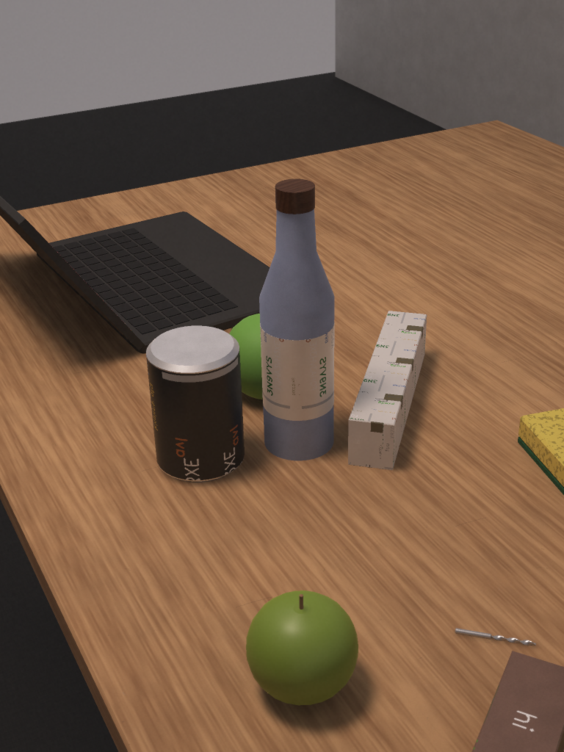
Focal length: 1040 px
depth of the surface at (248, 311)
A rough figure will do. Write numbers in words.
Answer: One hundred nine centimetres
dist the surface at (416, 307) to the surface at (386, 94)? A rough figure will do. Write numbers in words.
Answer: Four hundred seventeen centimetres
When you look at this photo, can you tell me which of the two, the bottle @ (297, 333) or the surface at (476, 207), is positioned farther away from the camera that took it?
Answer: The surface at (476, 207)
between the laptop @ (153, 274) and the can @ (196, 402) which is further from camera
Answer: The laptop
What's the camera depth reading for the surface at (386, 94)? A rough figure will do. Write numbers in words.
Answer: Five hundred six centimetres
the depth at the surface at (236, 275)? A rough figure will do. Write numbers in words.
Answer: One hundred sixteen centimetres
